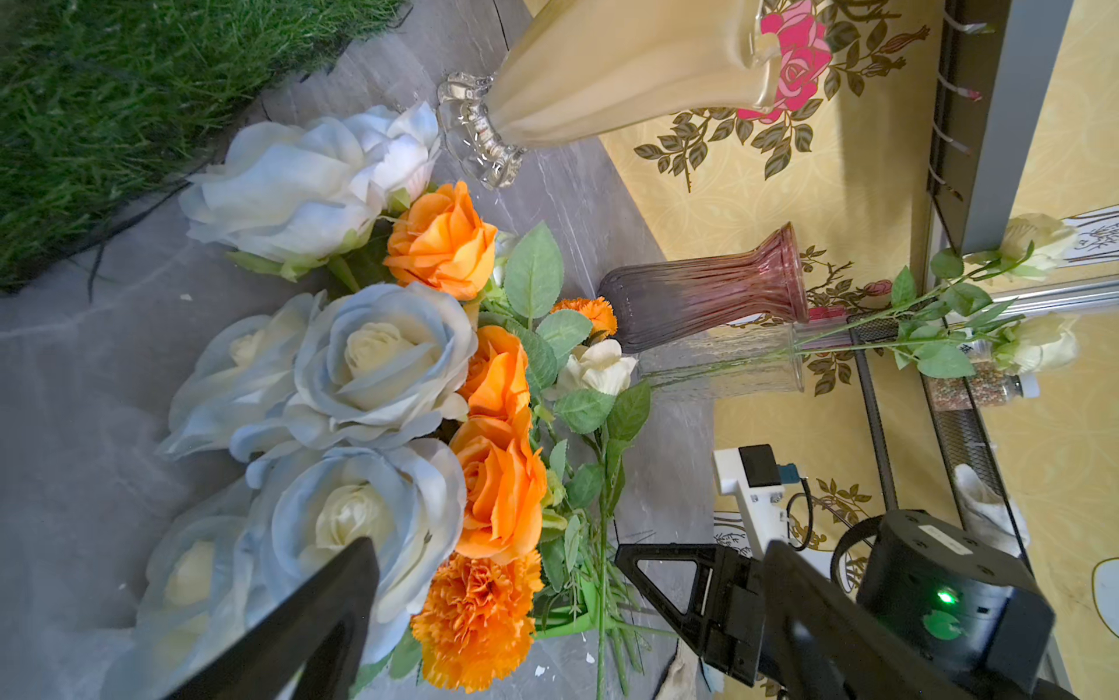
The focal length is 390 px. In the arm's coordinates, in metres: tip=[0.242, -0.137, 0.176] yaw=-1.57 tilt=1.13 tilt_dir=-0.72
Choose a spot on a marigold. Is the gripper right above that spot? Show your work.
Marigold: pixel (472, 628)
Spot straight below the gripper: (375, 527)
Offset right in the picture ≈ 0.074 m
Offset up in the picture ≈ -0.056 m
Picture right, in the arm's axes = (cos(yaw), sin(yaw)) = (cos(-1.57), sin(-1.57)) = (0.001, -1.000)
Picture up, in the arm's axes = (-sin(yaw), cos(yaw)) = (1.000, 0.001)
Move = offset right * picture right + offset up * picture up = 0.074 * (0.001, -1.000) + (-0.056) * (1.000, 0.001) = (-0.056, -0.074) m
New position = tip + move = (0.242, -0.137) + (-0.056, -0.074) = (0.186, -0.211) m
Distance to move = sqrt((-0.056)^2 + (-0.074)^2) = 0.093 m
Lined up (within 0.02 m)? 0.093 >= 0.02, so no
